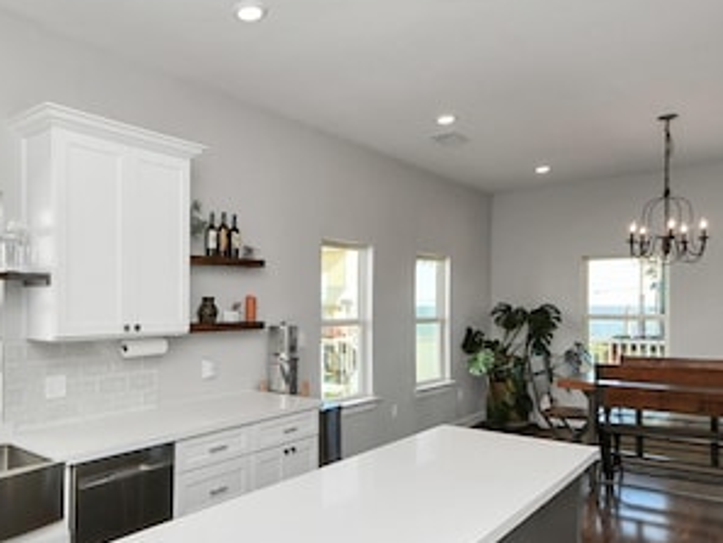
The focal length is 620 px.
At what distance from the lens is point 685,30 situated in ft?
12.0

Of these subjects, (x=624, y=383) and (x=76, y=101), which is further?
(x=624, y=383)

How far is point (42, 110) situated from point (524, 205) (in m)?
6.51

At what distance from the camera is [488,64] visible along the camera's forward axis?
395 centimetres

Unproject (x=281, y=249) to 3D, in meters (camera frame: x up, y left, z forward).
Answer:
(0.16, 0.64, 4.59)

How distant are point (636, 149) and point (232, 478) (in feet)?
16.2

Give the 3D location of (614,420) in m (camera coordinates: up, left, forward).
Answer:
(-1.33, -2.12, 6.14)

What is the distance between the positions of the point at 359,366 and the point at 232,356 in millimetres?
1814

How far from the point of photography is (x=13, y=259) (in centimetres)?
258

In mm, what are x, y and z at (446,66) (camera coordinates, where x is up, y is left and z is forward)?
(1210, -440, 3949)

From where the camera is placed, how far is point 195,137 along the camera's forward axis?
3.85m

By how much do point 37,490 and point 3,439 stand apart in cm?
47

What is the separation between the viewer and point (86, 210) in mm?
2758

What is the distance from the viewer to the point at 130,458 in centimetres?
260

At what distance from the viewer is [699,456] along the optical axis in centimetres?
671

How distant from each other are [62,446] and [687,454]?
6196 millimetres

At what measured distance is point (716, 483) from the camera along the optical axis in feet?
16.1

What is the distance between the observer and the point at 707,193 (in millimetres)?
7374

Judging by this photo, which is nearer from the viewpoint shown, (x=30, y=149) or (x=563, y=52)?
(x=30, y=149)

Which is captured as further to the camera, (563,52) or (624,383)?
(624,383)

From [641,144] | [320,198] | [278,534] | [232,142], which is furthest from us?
[641,144]

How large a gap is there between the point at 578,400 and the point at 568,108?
428cm

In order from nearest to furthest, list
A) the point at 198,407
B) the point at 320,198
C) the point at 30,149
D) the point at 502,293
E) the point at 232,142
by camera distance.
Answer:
the point at 30,149 < the point at 198,407 < the point at 232,142 < the point at 320,198 < the point at 502,293
